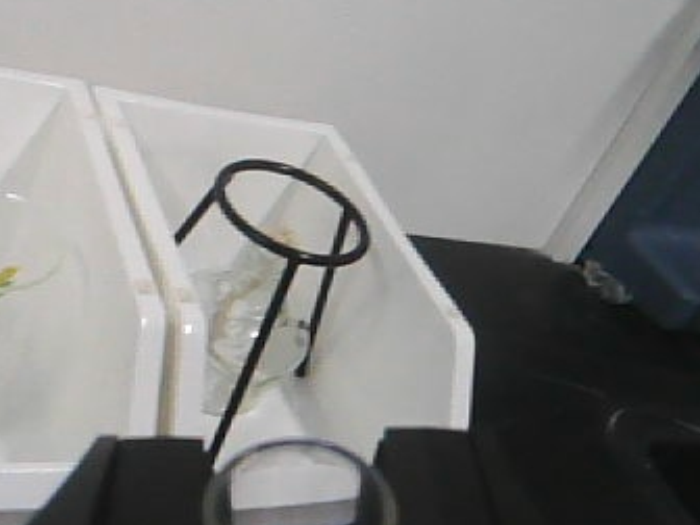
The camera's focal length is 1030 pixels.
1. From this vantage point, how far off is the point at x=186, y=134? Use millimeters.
579 mm.
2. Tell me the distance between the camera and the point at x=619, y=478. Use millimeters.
665 mm.
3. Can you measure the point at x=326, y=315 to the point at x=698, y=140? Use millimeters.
394 mm.
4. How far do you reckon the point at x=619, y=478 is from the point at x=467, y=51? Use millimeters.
300 mm.
